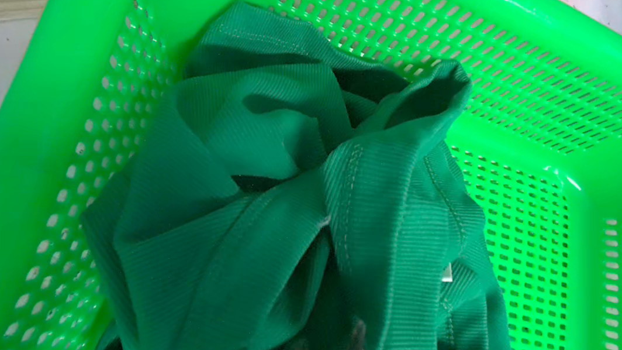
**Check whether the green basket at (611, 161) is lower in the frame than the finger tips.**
No.

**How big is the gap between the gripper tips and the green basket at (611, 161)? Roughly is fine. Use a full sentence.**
From the end effector fingertips to the green basket it is 11 inches.

